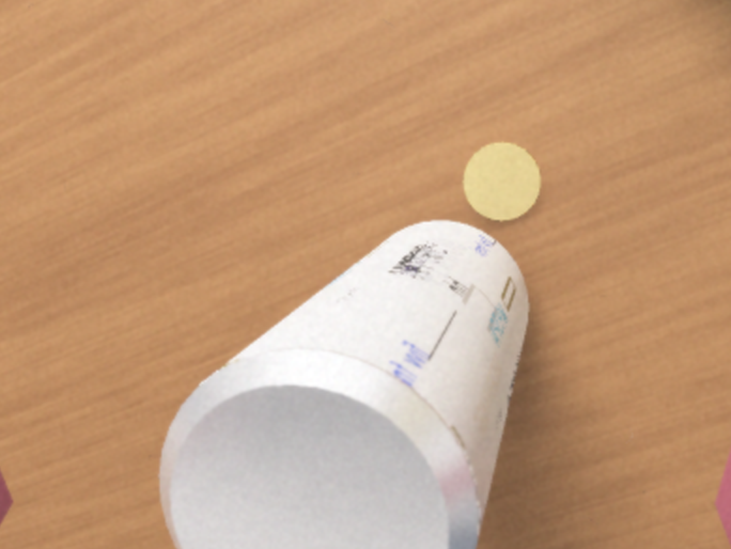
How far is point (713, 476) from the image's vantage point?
24.0 cm

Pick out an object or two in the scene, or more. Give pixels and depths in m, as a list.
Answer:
- can [354, 444]: 0.119 m
- coin [502, 181]: 0.235 m

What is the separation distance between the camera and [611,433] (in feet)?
0.805

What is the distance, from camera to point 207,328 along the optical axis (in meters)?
0.273

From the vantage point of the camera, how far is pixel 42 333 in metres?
0.290

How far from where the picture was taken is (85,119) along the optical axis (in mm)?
268

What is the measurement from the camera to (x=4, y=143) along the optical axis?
277 mm

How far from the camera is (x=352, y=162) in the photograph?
0.814ft

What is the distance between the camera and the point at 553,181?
0.766ft
